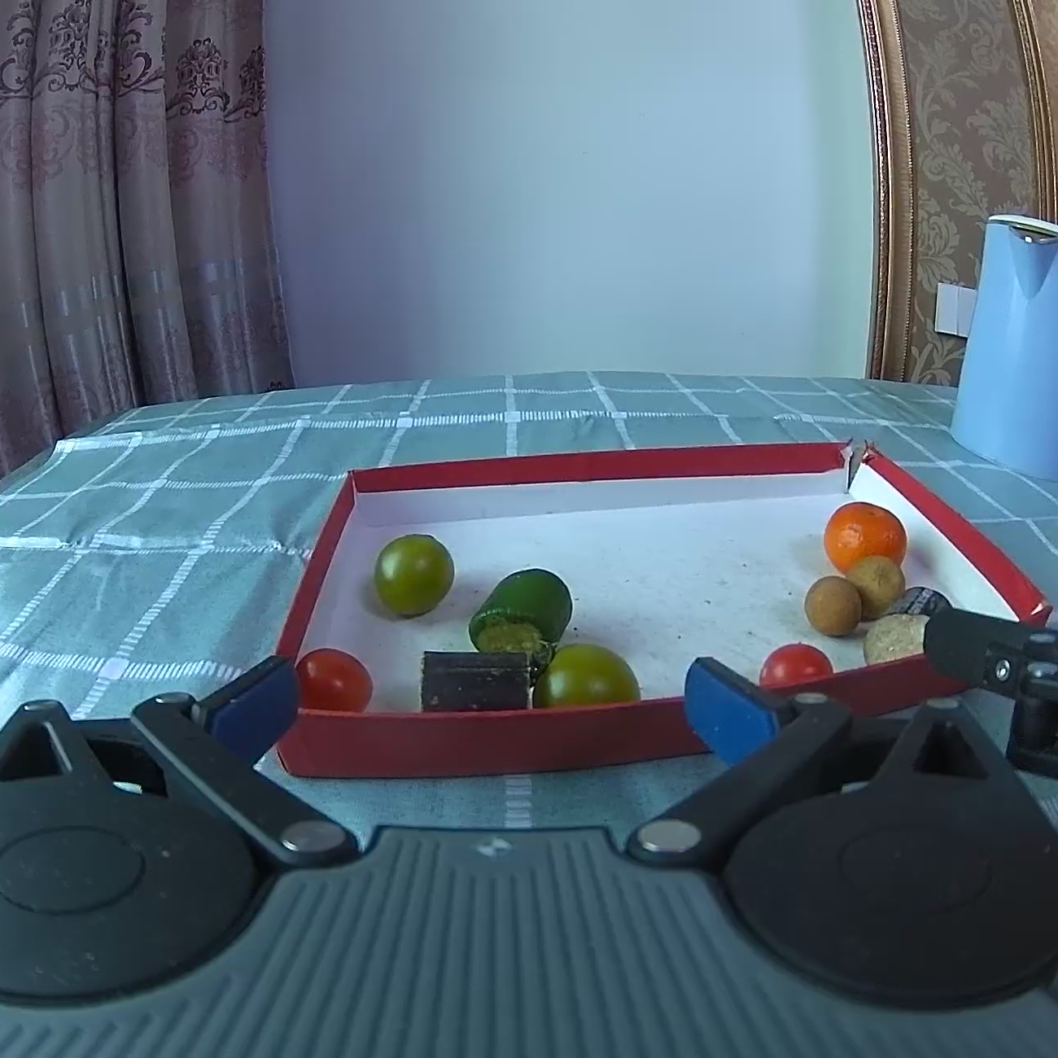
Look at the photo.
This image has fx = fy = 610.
breadth of the green fruit @ 412,570 (millimeters): 35
foreground pick, the red tomato @ 796,662 vs the green fruit @ 412,570: red tomato
measured depth of the green checked cloth (millimeters): 312
the shallow red-edged box camera distance (millimeters): 298
